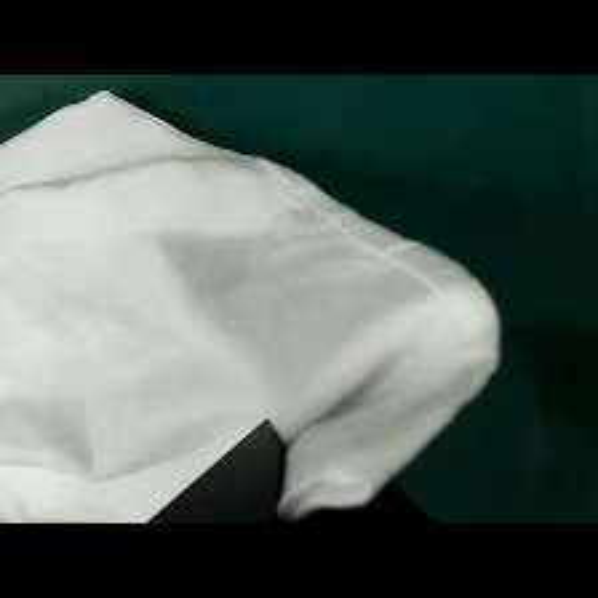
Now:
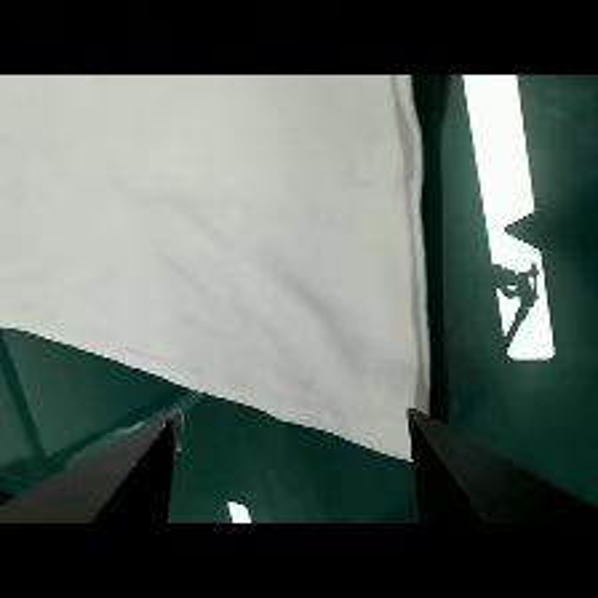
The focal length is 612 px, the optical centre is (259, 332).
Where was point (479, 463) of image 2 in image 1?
on the gripper
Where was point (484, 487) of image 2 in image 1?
on the gripper
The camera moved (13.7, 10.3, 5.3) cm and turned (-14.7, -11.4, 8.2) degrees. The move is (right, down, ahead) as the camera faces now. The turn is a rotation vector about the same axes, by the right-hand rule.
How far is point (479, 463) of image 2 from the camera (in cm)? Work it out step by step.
Match in image 1: it moves with the camera, so can't triangulate
Estimated depth ≈ 13.3 cm
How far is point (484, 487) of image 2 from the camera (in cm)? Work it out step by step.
Match in image 1: it moves with the camera, so can't triangulate
Estimated depth ≈ 12.4 cm
